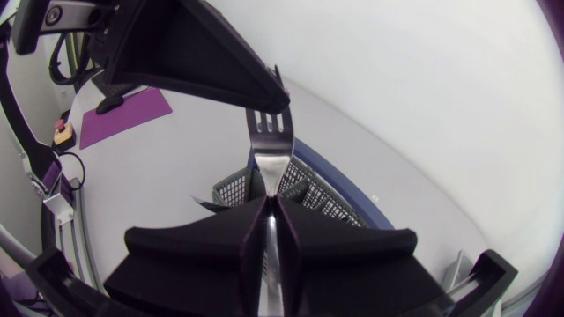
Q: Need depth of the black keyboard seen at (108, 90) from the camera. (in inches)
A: 24.5
